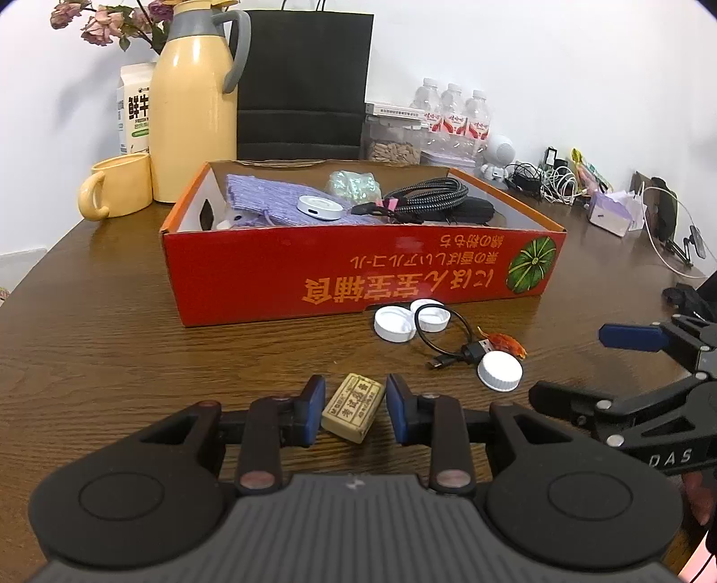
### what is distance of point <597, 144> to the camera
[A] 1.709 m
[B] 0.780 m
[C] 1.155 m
B

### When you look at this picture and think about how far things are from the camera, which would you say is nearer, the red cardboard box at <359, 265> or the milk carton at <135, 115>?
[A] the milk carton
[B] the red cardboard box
B

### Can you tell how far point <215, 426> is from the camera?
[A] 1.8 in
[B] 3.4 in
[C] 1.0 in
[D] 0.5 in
B

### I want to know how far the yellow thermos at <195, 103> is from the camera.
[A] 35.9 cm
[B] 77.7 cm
A

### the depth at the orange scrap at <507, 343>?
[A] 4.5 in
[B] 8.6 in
B

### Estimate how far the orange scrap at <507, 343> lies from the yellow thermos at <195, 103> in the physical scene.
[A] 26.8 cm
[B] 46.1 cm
B

